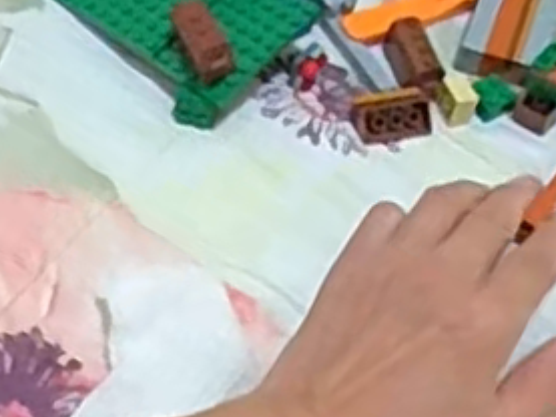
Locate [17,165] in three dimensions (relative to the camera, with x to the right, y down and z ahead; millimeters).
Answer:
(-107, -18, 487)

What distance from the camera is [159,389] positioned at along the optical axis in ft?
1.42

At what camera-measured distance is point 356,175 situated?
50.7cm

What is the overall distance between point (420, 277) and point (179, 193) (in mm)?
108

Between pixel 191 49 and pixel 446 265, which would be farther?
pixel 191 49

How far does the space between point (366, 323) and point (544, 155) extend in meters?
0.14

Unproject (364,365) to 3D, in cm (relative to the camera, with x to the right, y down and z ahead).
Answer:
(3.0, 5.5, 41.8)

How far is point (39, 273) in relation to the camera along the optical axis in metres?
0.46

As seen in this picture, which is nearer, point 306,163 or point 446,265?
point 446,265

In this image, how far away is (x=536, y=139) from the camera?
0.53 meters

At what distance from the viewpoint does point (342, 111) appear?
527 millimetres

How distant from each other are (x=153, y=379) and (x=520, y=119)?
206 millimetres

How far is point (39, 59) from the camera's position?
1.722 feet

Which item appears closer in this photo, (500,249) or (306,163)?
(500,249)

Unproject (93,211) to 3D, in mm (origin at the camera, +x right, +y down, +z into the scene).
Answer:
(-74, 1, 476)

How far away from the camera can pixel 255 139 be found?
512 millimetres

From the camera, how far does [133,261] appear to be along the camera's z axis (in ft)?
1.51

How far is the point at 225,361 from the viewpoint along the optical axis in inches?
17.54

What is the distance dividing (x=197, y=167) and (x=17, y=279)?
90 millimetres

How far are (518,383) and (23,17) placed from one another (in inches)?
10.61

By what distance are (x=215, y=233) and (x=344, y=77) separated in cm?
10.5
